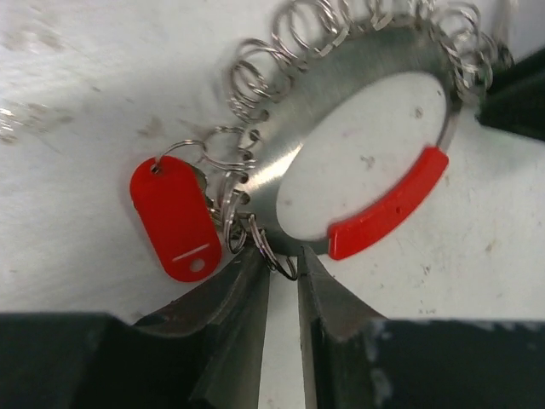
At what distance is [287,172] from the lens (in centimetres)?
15.1

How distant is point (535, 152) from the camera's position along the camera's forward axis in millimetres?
226

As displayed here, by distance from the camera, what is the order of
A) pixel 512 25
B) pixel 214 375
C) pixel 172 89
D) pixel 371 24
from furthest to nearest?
pixel 512 25, pixel 371 24, pixel 172 89, pixel 214 375

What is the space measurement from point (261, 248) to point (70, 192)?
0.224 feet

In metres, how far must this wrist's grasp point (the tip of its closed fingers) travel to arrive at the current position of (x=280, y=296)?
0.025

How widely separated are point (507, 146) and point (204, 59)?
0.606 ft

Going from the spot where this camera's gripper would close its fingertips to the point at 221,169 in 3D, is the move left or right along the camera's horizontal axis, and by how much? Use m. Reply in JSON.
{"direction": "left", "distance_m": 0.022}

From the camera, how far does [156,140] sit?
5.00 inches

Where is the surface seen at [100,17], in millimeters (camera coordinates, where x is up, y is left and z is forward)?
(56, 52, 113)

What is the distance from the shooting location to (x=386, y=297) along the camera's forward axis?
192mm

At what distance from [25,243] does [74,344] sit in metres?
0.103

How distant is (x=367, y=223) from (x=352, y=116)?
0.163 feet

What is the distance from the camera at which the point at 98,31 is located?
0.373 ft

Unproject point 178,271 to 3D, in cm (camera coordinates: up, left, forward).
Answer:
(-2.4, 3.4, 13.5)

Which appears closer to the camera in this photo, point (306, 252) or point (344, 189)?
point (306, 252)

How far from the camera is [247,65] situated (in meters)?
0.135

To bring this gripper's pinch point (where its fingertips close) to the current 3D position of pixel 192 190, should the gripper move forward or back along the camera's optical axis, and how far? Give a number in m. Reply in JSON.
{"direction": "back", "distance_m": 0.019}

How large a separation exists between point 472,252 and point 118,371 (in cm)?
22.7

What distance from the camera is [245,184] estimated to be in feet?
0.470

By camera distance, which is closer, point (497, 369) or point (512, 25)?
point (497, 369)

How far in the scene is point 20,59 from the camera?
10.7 centimetres

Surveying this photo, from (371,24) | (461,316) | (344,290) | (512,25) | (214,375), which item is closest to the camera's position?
(214,375)

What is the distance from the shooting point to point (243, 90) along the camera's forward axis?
136 mm

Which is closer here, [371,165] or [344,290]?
[344,290]

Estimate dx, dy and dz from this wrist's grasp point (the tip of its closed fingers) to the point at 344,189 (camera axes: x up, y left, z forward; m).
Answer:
(0.025, -0.030, 0.017)

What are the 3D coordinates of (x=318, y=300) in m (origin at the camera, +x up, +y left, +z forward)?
(-0.023, -0.011, 0.086)

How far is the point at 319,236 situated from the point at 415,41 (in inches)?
3.91
